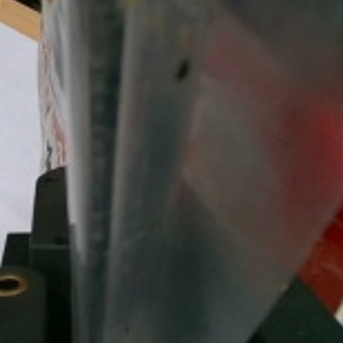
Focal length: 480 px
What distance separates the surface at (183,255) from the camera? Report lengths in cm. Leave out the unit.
6.5
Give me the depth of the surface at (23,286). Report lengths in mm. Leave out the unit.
71
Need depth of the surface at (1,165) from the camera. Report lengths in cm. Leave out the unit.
38.7
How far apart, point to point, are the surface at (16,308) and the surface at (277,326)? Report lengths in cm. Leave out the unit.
3.6
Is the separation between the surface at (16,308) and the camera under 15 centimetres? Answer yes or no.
yes
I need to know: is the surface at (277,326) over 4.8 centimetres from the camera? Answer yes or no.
yes
